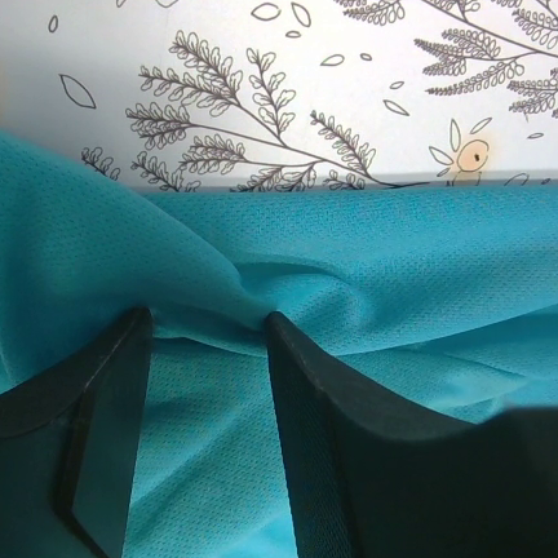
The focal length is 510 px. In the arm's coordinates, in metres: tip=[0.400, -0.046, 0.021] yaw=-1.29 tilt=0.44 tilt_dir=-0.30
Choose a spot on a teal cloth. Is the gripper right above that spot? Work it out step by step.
Teal cloth: pixel (482, 300)
Where the gripper would land: (204, 320)
Gap right in the image: about 0.087 m
Gap up in the image: about 0.001 m
Image right, in the arm's axes = (cos(yaw), sin(yaw)) = (cos(-1.29), sin(-1.29)) = (0.277, -0.961)
Image up, in the arm's axes = (-sin(yaw), cos(yaw)) = (0.961, 0.277)
Move = gap right * image right + gap up * image up = 0.087 * (0.277, -0.961) + 0.001 * (0.961, 0.277) = (0.025, -0.083) m
Target = tip + move = (0.400, -0.046) + (0.025, -0.083) = (0.425, -0.129) m
Length of the move = sqrt(0.025^2 + (-0.083)^2) = 0.087 m
Lined up (within 0.02 m)? 0.087 >= 0.02, so no
